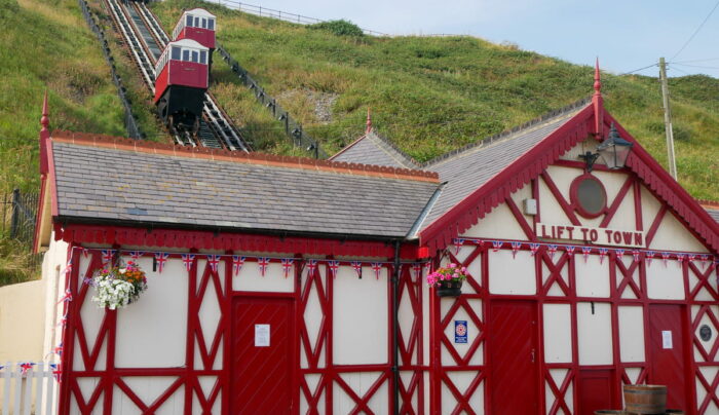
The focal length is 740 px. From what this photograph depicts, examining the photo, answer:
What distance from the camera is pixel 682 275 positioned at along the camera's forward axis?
1566 cm

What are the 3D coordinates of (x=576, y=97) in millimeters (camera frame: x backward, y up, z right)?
(-58938, 8806, 17326)

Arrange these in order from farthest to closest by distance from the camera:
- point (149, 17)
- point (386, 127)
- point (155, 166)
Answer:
point (149, 17), point (386, 127), point (155, 166)

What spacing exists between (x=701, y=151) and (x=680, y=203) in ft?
118

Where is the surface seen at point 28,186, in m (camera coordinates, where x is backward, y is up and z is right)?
(-24.67, 0.70, -11.06)

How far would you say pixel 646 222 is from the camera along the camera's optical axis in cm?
1551

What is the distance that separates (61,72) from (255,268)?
1298 inches

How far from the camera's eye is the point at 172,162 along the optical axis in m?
13.6

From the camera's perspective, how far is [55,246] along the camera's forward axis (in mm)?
14094

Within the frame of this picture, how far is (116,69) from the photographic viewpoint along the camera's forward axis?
147ft

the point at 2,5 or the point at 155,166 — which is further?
the point at 2,5

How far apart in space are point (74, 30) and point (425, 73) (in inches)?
1104

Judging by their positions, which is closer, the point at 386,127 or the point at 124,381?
the point at 124,381

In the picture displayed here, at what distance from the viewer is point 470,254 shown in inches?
536

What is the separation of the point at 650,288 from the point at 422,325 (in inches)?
206

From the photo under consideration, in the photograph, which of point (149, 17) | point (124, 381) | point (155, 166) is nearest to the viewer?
point (124, 381)

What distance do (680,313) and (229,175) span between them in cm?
981

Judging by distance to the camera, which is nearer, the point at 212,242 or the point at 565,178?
the point at 212,242

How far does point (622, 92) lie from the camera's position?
60.4 m

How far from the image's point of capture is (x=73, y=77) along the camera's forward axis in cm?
4050

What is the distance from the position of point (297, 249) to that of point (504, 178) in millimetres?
4108

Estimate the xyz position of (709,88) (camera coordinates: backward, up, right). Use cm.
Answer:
(-7606, 1221, 3600)

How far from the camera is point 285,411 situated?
12383 mm
